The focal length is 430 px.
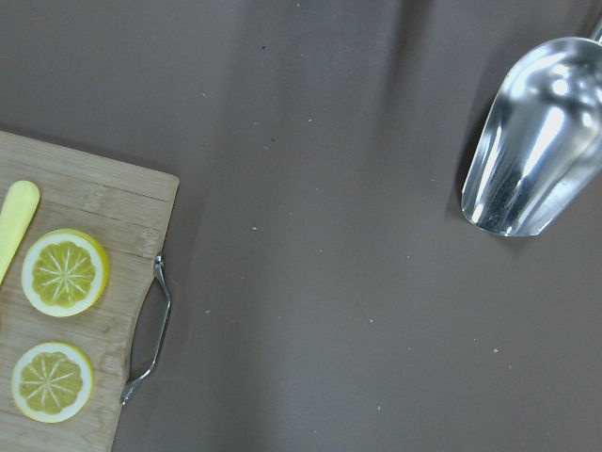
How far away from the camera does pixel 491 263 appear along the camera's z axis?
0.349 meters

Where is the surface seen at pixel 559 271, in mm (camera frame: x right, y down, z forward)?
(208, 38, 351)

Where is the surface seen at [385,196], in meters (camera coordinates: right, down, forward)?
(0.066, -0.023, 0.347)

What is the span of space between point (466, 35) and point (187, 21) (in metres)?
0.222

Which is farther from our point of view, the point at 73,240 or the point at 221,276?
the point at 221,276

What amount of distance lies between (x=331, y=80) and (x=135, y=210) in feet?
0.596

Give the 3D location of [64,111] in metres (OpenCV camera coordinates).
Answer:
(-0.186, -0.088, 0.339)

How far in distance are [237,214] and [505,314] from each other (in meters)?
0.229

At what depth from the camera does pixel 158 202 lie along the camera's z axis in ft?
1.071

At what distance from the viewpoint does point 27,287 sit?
30.6cm

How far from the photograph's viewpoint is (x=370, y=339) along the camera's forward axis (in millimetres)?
347

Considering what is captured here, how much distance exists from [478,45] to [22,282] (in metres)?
0.389

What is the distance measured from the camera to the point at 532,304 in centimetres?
35.0

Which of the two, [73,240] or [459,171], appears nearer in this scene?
[73,240]

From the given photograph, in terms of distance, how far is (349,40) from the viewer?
1.135ft

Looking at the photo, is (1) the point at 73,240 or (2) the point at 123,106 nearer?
(1) the point at 73,240

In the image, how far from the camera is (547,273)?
13.81 inches

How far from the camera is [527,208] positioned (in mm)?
328

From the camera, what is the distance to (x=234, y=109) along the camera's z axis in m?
0.343

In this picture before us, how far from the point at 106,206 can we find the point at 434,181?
0.830 ft

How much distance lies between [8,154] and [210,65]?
0.164 metres
